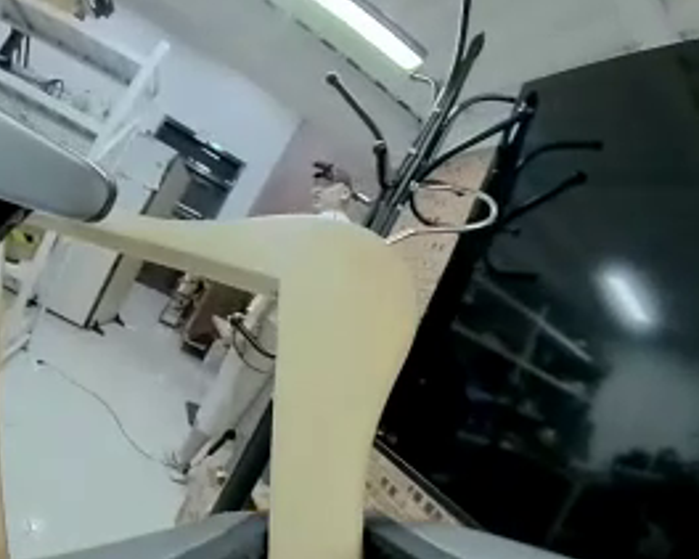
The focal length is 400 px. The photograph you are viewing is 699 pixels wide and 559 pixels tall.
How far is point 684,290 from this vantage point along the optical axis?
29.7cm

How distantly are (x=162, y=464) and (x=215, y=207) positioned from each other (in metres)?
3.212

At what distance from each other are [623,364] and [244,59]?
278.9cm

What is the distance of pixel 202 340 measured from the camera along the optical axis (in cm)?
348.8

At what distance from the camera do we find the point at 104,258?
9.402 ft

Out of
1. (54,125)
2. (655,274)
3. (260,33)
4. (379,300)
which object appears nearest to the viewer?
(379,300)

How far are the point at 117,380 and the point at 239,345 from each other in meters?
1.229

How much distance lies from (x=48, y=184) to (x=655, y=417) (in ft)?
1.357

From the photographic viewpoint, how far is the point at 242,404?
1.630 meters

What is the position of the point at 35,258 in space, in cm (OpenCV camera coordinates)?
(-144.2, -12.9, 155.9)

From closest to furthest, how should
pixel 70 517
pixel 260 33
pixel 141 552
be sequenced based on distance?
1. pixel 141 552
2. pixel 70 517
3. pixel 260 33

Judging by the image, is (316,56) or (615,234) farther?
(316,56)

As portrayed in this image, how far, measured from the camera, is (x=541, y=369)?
0.387 meters

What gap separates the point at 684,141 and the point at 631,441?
318 millimetres

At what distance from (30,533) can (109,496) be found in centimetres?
39.4

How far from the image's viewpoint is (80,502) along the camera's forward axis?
1.186 meters

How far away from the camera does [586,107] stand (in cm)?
50.2

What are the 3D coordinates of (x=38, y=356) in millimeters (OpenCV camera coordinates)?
(-1847, 419, 1967)

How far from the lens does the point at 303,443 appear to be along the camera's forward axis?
0.316 feet

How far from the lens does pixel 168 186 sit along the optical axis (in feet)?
10.606

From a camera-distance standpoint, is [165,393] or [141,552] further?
[165,393]

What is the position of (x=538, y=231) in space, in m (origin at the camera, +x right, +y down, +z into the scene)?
(0.237, -0.063, 0.480)

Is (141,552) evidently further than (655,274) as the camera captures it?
No
